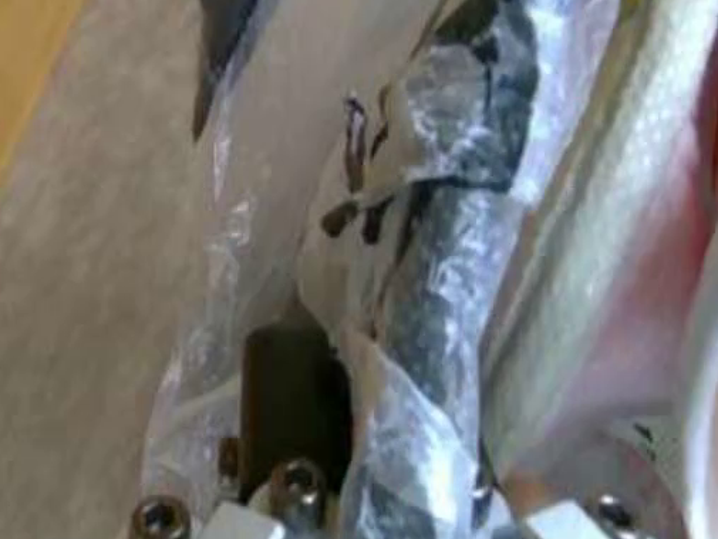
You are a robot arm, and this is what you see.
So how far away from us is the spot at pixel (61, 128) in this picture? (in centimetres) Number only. 43.0
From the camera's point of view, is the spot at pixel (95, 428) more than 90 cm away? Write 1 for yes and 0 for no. 0
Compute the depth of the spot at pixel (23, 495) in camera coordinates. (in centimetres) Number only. 36.9
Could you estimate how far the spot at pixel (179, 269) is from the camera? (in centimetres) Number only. 42.0
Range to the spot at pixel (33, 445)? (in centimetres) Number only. 37.7
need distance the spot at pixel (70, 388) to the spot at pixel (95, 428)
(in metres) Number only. 0.024
